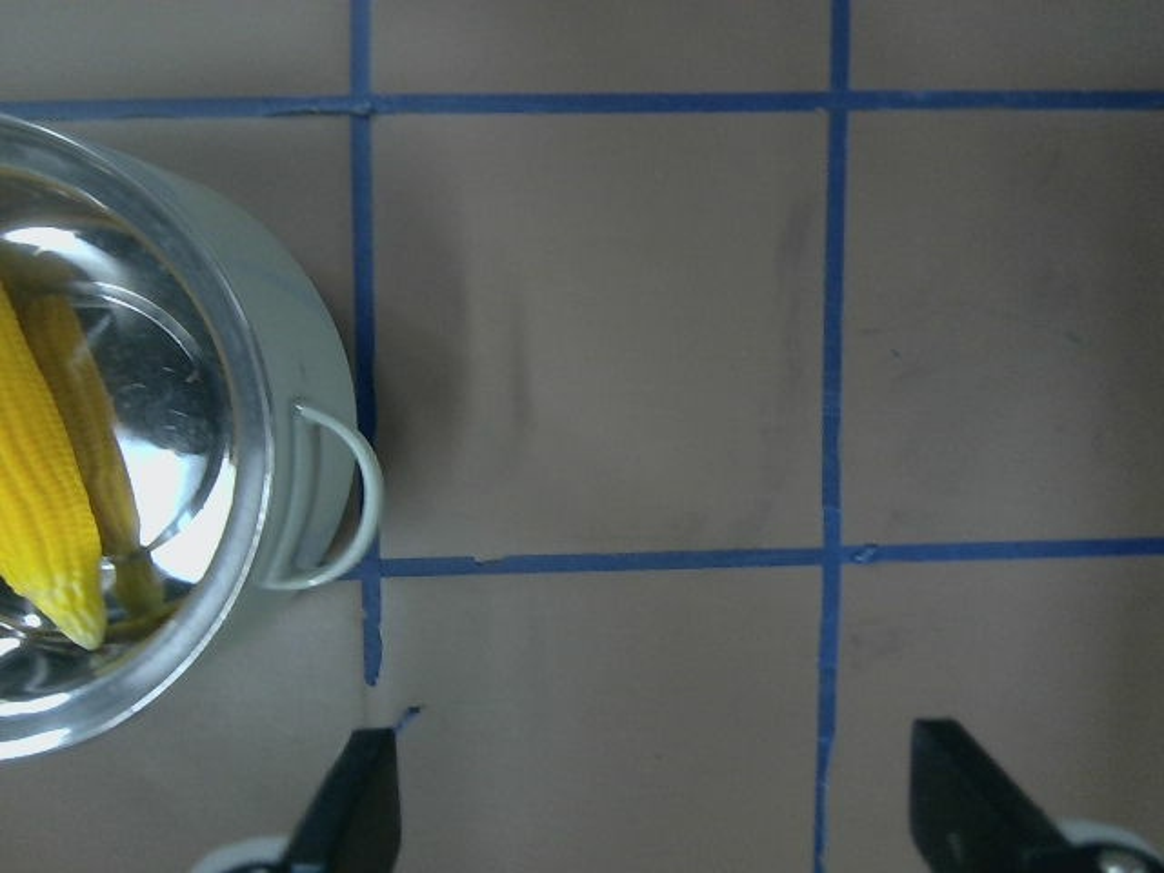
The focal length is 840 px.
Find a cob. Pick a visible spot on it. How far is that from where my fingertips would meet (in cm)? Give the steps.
Where the fingertips would meet: pixel (648, 743), depth: about 16.0 cm
Cob: pixel (55, 335), depth: about 38.2 cm
Forward = object depth - fingertip depth = 38.2 - 16.0 = 22.2 cm
Right of the fingertips: about -25.2 cm
Down from the fingertips: about -10.5 cm
Distance = sqrt(forward^2 + right^2 + down^2) = sqrt(22.2^2 + (-25.2)^2 + (-10.5)^2) = 35.2 cm
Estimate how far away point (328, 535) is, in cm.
39.9
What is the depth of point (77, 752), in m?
0.444
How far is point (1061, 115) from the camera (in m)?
0.431
